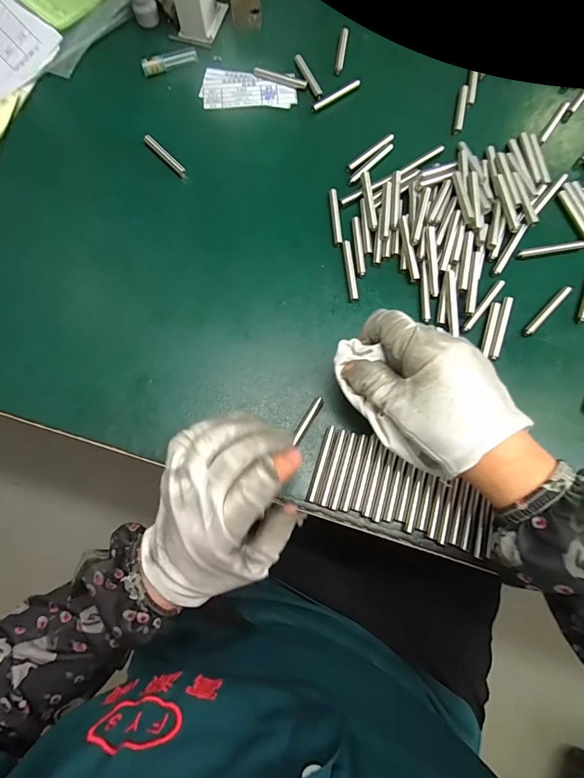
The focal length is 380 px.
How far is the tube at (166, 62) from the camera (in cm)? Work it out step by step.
Edge pixels: (142, 69), (197, 54)
Real size ≈ 5.9 cm
Apparent size = √((197 − 142)² + (69 − 54)²) = 57 px
Depth = focal length × real size ÷ apparent size = 380 × 5.9 ÷ 57 = 39.3 cm
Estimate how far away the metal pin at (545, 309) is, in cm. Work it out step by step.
Edge pixels: (570, 286), (524, 336)
Real size ≈ 5.7 cm
Apparent size = √((570 − 524)² + (336 − 286)²) = 68 px
Depth = focal length × real size ÷ apparent size = 380 × 5.7 ÷ 68 = 31.9 cm
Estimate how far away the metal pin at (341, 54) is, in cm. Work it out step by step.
Edge pixels: (345, 26), (337, 75)
Real size ≈ 5.2 cm
Apparent size = √((345 − 337)² + (75 − 26)²) = 50 px
Depth = focal length × real size ÷ apparent size = 380 × 5.2 ÷ 50 = 39.5 cm
